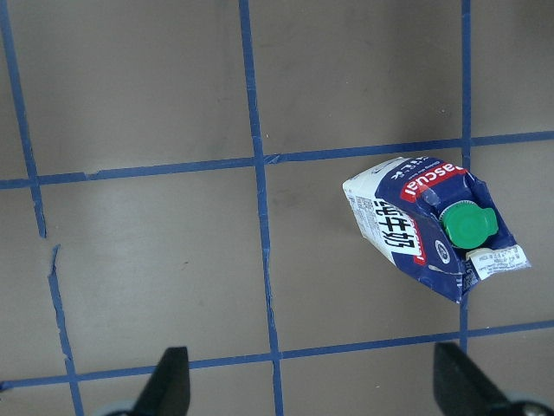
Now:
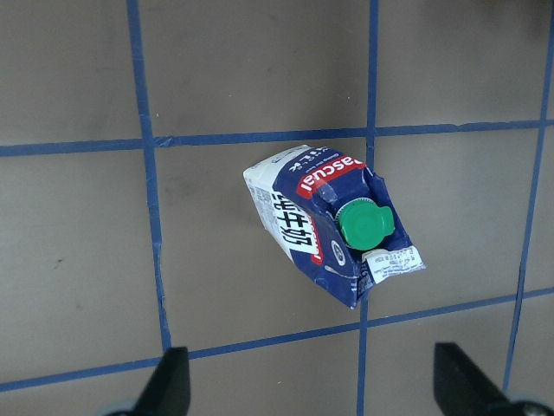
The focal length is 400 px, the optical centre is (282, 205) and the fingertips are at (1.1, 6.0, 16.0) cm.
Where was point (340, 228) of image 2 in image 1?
[445, 228]
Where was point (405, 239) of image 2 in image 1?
[509, 238]
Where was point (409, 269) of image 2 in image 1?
[515, 266]
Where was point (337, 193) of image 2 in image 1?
[440, 197]
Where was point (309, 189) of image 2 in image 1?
[413, 193]
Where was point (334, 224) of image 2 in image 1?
[438, 225]
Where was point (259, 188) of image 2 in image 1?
[360, 197]
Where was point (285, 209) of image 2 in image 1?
[387, 214]
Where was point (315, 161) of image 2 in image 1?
[417, 169]
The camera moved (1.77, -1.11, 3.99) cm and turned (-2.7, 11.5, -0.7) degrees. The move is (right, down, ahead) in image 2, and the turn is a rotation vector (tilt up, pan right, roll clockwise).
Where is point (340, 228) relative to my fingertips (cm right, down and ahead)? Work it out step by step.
Same point in image 1: (445, 228)
Lens distortion: small
With the camera's turn undone = (445, 228) rotated by (2.7, -11.5, 0.7) degrees = (357, 210)
Parallax in y = 210 - 228 = -18 px
Pixels from centre = 210 - 205 = 5 px
Depth = (focal length * move down - pixels from centre * move ahead) / parallax = (400 * (-1.11) - 5 * 3.99) / (-18) = (-444 - 19.95) / (-18) = -463.95 / (-18) = 25.8 cm
Right of the camera = (x - centre x) * depth / focal length = (340 - 282) * 25.8 / 400 = 3.7 cm
Down from the camera = (y - centre y) * depth / focal length = (228 - 205) * 25.8 / 400 = 1.5 cm
Offset = (right, down, depth) - fingertips = (3.7, 1.5, 25.8) - (1.1, 6.0, 16.0) = (2.6, -4.5, 9.8) cm
Between the fingers? no
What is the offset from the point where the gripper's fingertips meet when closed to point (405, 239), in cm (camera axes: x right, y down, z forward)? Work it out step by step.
Same point in image 1: (509, 238)
Lens distortion: small
With the camera's turn undone = (509, 238) rotated by (2.7, -11.5, 0.7) degrees = (412, 219)
Parallax in y = 219 - 239 = -20 px
Pixels from centre = 219 - 205 = 14 px
Depth = (focal length * move down - pixels from centre * move ahead) / parallax = (400 * (-1.11) - 14 * 3.99) / (-20) = (-444 - 55.86) / (-20) = -499.86 / (-20) = 25.0 cm
Right of the camera = (x - centre x) * depth / focal length = (405 - 282) * 25.0 / 400 = 7.7 cm
Down from the camera = (y - centre y) * depth / focal length = (239 - 205) * 25.0 / 400 = 2.1 cm
Offset = (right, down, depth) - fingertips = (7.7, 2.1, 25.0) - (1.1, 6.0, 16.0) = (6.6, -3.9, 9.0) cm
Between the fingers? no
